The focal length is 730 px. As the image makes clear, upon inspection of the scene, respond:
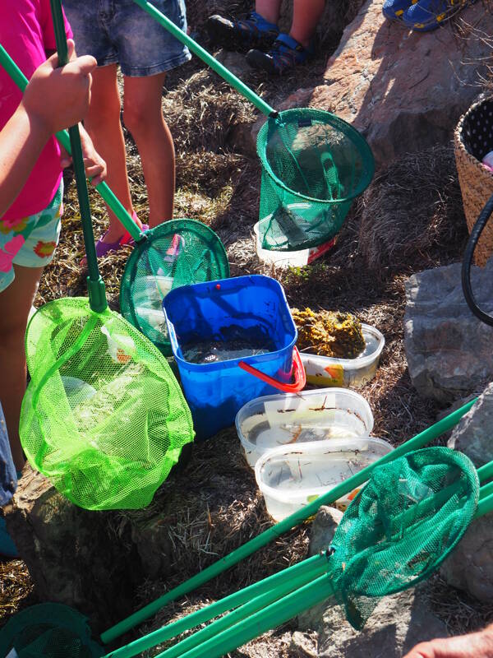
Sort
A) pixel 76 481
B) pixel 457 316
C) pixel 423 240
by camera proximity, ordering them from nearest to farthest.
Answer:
pixel 76 481 → pixel 457 316 → pixel 423 240

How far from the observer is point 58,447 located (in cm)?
213

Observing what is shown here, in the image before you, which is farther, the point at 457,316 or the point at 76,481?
the point at 457,316

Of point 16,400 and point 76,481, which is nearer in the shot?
point 76,481

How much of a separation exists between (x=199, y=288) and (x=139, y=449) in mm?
805

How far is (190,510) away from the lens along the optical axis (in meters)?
2.46

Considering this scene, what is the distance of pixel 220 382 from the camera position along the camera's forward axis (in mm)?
2531

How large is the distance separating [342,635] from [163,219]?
217cm

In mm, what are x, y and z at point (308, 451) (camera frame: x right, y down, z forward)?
(214, 420, 2506)

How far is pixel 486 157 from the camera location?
2828mm

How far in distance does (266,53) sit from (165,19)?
236 centimetres

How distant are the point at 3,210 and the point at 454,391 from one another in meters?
1.62

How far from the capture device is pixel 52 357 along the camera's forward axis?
2219 millimetres

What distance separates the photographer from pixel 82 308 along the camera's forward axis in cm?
222

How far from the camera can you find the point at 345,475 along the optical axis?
2.46m

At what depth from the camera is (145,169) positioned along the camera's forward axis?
3.41 m

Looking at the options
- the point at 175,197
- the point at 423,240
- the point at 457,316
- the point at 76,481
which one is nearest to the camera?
the point at 76,481

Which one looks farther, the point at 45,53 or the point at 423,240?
the point at 423,240

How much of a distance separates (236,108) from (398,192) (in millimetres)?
1611

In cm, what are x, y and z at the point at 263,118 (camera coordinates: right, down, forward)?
(10, -130, 450)

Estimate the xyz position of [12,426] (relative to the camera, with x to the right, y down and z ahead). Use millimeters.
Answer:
(-855, 356, 2662)

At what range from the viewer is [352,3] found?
5.10 m

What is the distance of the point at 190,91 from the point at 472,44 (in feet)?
6.51
